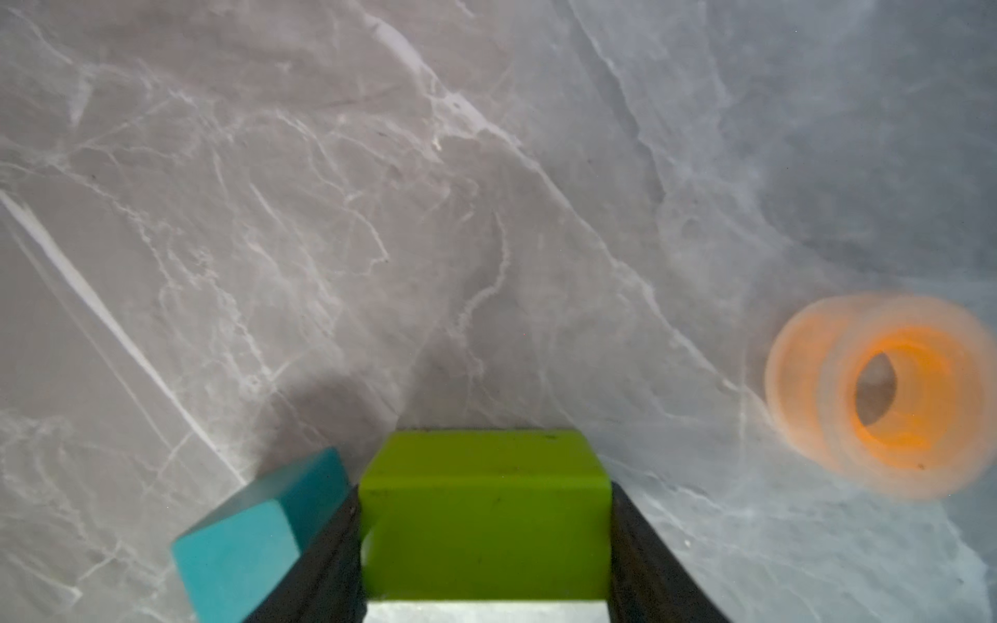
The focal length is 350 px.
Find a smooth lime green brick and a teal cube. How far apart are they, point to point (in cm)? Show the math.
Smooth lime green brick: at (486, 507), depth ~ 8.3 cm
Teal cube: at (240, 548), depth ~ 8.9 cm
Gap across the image ~ 6.4 cm
Depth gap = 8.9 - 8.3 = 0.6 cm
Distance = sqrt(gap across the image**2 + depth gap**2) = sqrt(6.4**2 + 0.6**2) = 6.4 cm
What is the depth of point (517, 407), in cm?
11.3
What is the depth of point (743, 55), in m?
0.110
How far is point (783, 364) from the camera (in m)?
0.107
